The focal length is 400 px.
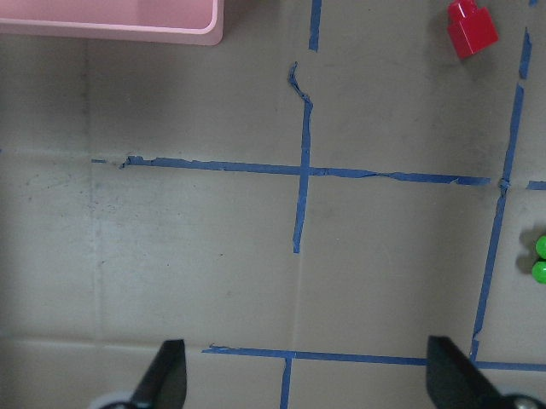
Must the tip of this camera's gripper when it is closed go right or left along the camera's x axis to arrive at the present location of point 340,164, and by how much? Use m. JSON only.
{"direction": "right", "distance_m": 0.066}

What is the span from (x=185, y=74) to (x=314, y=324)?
34.1cm

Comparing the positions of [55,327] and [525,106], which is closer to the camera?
[525,106]

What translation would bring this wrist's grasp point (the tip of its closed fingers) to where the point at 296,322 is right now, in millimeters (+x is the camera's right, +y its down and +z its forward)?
(16, 93, 346)

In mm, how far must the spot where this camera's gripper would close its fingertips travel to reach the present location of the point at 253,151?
329

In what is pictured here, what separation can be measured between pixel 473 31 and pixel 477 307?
32.7cm

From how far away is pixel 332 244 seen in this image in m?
0.486

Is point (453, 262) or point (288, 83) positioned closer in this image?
point (288, 83)

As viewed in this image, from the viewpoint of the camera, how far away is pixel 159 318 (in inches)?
19.94

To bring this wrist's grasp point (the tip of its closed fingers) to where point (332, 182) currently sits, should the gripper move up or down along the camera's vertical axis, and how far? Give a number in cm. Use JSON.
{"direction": "up", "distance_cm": 8.4}

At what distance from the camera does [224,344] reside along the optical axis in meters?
0.513

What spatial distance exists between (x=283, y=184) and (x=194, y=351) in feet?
0.813

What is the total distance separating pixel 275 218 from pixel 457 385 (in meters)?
0.366

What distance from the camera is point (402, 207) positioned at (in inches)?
18.76

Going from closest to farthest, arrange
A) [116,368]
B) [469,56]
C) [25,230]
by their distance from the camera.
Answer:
[469,56] < [25,230] < [116,368]

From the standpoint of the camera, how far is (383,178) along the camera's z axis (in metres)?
0.470

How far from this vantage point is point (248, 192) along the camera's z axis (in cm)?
47.4

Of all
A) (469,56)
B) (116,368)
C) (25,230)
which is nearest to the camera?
(469,56)

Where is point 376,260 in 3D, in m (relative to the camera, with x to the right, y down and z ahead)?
(0.126, 0.069, 0.490)

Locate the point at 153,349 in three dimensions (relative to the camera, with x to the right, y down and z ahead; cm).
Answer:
(-15.7, 18.9, 51.5)

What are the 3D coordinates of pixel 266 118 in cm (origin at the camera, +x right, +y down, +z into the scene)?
(-0.9, -9.9, 45.6)

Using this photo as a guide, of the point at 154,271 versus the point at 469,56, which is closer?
the point at 469,56

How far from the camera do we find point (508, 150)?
0.463 m

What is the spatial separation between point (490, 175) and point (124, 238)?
44.5 cm

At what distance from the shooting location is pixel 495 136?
0.459 m

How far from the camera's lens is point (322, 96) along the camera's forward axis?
1.480 ft

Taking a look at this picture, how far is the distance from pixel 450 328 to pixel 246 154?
0.339 m
